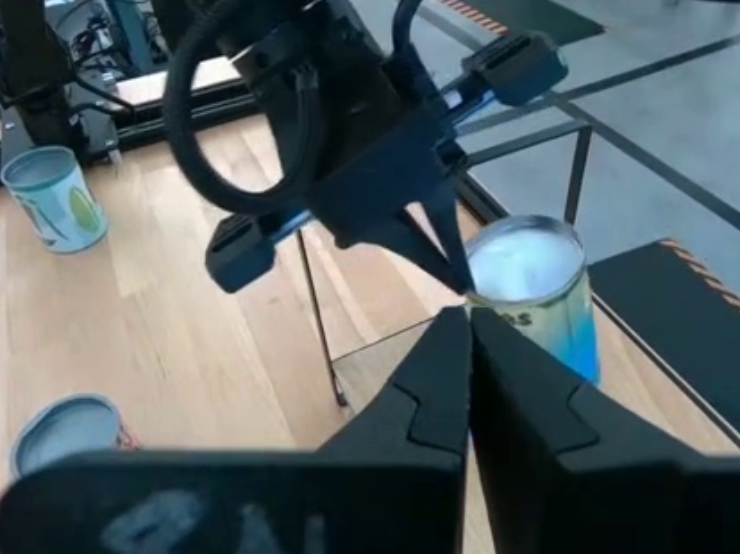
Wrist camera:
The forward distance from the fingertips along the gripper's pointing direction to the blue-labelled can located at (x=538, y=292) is 172 millimetres.
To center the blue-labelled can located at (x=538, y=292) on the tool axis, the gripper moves 56 millimetres right and 74 millimetres down.
